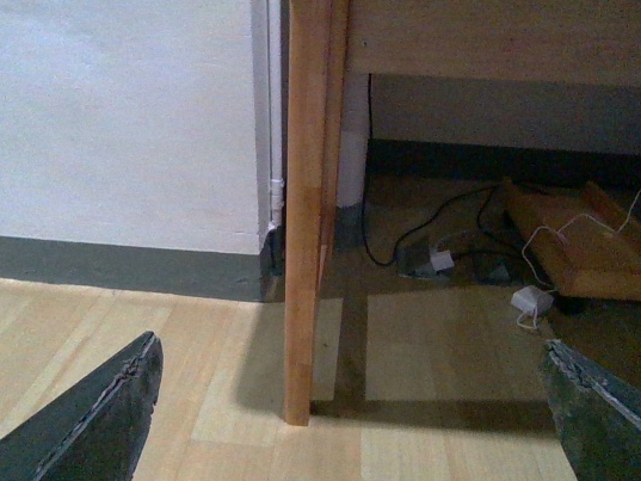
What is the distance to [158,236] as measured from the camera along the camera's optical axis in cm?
87.2

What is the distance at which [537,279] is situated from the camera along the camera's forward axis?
3.420 feet

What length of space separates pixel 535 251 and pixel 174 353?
2.588 ft

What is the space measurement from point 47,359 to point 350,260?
2.047 ft

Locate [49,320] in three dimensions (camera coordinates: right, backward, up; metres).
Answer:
(-0.501, -0.858, -0.148)

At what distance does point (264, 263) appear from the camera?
36.25 inches

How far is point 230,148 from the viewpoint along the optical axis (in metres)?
0.762

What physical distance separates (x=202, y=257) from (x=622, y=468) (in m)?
0.859

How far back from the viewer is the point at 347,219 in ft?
3.646

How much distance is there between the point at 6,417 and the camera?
68.1cm

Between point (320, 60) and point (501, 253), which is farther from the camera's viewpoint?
point (501, 253)

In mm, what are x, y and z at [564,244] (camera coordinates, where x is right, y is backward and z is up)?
(521, -1029, -8)

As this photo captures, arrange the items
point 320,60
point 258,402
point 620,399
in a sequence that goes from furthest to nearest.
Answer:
1. point 258,402
2. point 320,60
3. point 620,399

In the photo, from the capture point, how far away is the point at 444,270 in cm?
106.8

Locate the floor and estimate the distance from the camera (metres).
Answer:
(34, 319), 0.859 metres

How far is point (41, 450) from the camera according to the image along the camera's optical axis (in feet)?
0.214

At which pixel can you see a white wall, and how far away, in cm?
(81, 80), 70.9 cm

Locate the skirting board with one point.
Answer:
[93,265]

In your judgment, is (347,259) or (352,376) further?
(347,259)

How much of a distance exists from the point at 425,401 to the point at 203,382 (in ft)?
1.160
